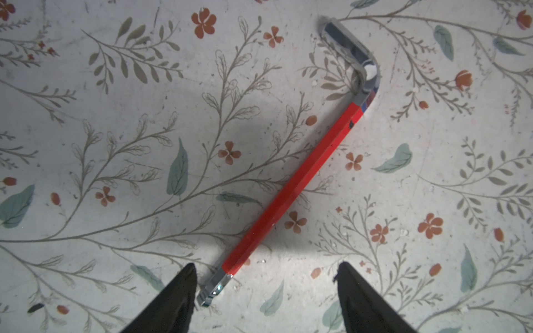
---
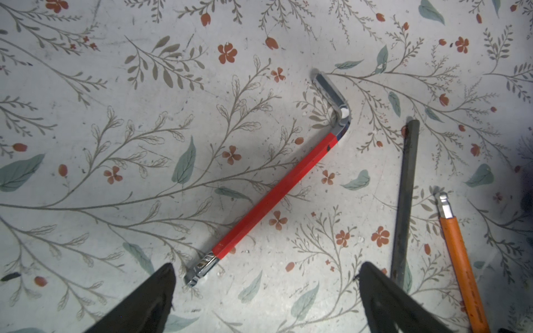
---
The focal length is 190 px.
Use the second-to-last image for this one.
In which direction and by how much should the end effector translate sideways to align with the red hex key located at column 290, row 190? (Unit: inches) right: 0.6in
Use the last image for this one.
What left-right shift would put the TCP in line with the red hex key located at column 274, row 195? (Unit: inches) right: 0.3in
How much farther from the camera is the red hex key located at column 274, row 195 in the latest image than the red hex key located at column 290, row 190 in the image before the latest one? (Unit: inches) 1.1in
